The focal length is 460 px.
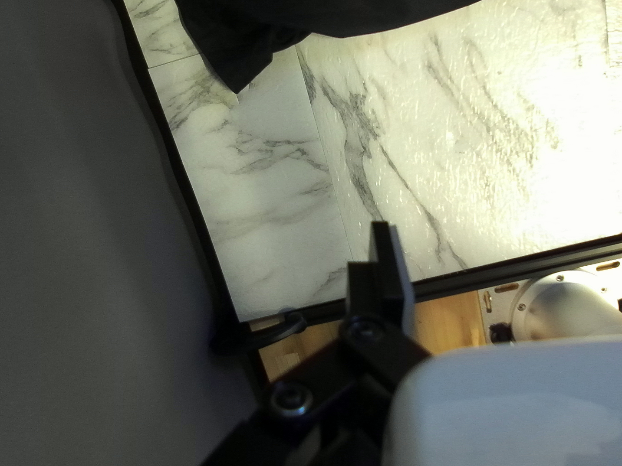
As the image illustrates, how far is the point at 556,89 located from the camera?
489 millimetres

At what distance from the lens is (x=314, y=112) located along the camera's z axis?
51.3 centimetres

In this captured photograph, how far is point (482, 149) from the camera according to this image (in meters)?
0.513

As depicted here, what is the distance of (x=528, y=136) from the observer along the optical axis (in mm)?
505

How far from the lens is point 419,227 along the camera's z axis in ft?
1.785

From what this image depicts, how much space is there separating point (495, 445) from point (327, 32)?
457 mm

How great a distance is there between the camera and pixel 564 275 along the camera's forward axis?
538 millimetres

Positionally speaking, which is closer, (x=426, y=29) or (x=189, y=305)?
(x=426, y=29)

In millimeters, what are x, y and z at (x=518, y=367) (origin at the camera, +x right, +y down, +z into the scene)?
(34, 22, 76)

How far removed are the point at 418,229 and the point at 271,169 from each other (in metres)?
0.180

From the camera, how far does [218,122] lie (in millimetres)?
522

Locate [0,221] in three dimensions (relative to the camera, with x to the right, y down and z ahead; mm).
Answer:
(-198, -7, 313)

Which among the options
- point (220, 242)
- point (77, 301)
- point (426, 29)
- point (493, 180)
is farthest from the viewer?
point (220, 242)

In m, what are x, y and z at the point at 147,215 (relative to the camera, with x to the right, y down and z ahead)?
(-0.162, -0.017, 0.481)

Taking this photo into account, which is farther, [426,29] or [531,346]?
[426,29]

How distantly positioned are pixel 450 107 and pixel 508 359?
0.465m

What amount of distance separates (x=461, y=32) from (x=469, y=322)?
332mm

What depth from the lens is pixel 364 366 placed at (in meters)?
0.100

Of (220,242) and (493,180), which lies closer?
(493,180)

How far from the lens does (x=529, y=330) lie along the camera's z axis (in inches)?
20.48

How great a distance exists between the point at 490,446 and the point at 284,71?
48.2cm

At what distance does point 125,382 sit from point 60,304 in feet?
0.303

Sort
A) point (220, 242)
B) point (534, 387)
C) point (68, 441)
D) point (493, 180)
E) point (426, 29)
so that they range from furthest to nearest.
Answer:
1. point (220, 242)
2. point (493, 180)
3. point (426, 29)
4. point (68, 441)
5. point (534, 387)
